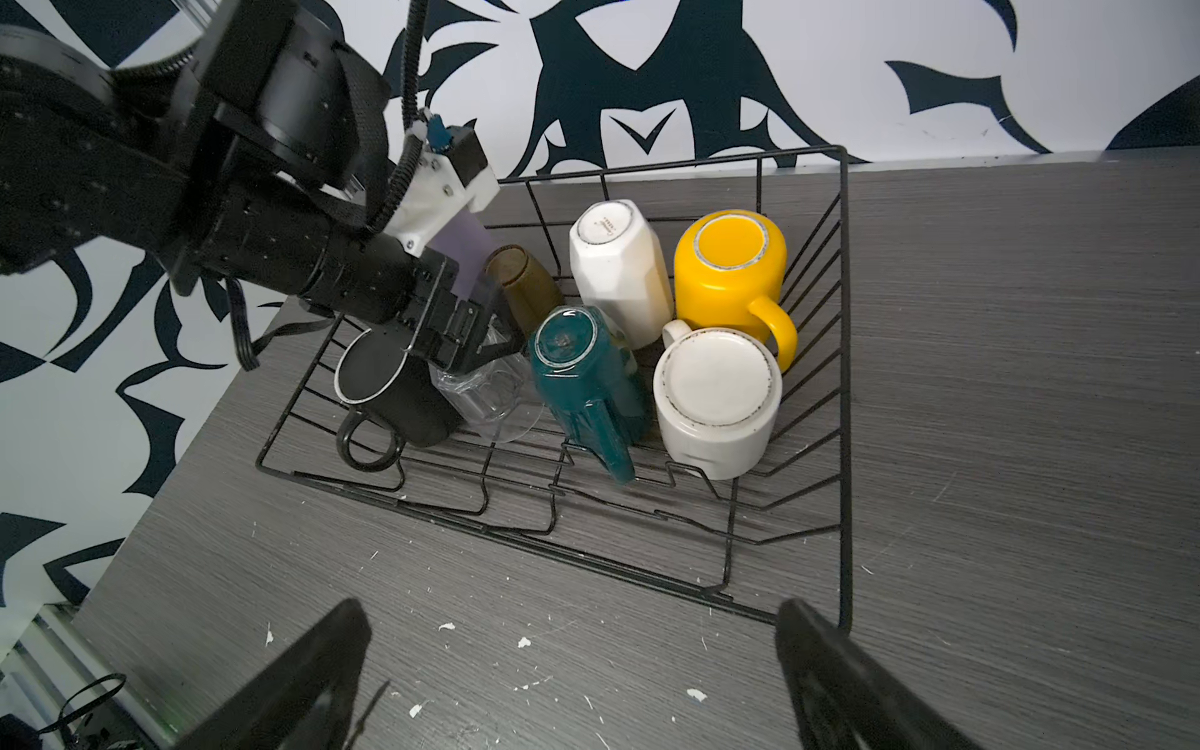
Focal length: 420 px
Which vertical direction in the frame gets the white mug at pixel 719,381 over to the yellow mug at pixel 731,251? up
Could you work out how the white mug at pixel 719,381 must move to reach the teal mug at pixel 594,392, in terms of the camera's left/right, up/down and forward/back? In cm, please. left: 8.3 / down: 0.7 / forward: 1.5
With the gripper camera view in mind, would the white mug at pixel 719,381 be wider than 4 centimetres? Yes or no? yes
